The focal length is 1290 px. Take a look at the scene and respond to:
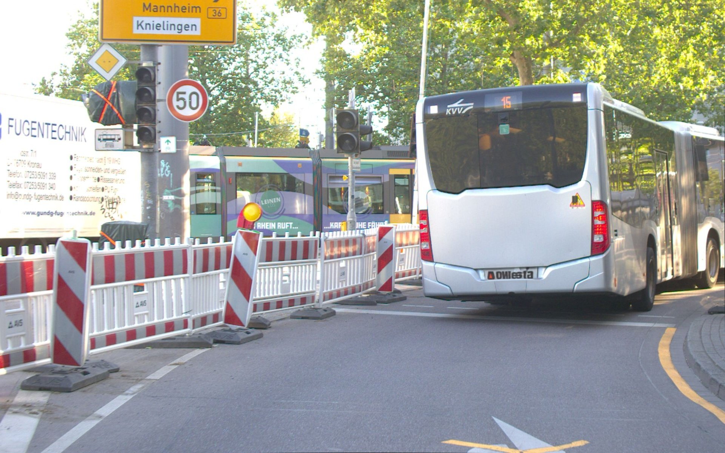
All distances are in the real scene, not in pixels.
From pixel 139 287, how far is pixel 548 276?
231 inches

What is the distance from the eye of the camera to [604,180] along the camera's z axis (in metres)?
15.7

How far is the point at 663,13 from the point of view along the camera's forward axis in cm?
3085

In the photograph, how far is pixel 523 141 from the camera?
634 inches

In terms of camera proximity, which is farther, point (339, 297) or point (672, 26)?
point (672, 26)

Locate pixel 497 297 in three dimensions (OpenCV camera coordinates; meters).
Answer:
(1.72, 0.94, 16.22)

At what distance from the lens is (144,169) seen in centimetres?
2625

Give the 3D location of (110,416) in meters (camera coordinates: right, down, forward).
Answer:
(-1.75, 1.36, 9.06)

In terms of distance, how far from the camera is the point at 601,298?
1654 centimetres

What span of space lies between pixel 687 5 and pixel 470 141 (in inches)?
776

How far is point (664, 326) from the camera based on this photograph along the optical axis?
17015 millimetres

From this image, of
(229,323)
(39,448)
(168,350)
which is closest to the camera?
(39,448)

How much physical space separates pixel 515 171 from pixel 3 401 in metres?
8.12

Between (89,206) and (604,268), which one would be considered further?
(89,206)

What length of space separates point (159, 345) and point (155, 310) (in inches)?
30.6

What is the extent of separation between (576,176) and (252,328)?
4603 mm

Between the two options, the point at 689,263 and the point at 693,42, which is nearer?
the point at 689,263

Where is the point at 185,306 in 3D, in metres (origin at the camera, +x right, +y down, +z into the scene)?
(-1.76, 0.84, 13.02)

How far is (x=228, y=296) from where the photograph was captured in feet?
46.7

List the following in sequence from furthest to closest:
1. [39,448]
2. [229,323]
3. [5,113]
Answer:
[5,113]
[229,323]
[39,448]

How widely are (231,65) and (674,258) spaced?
5284 centimetres

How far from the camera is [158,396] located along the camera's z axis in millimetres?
10003

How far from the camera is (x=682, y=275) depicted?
2115 cm
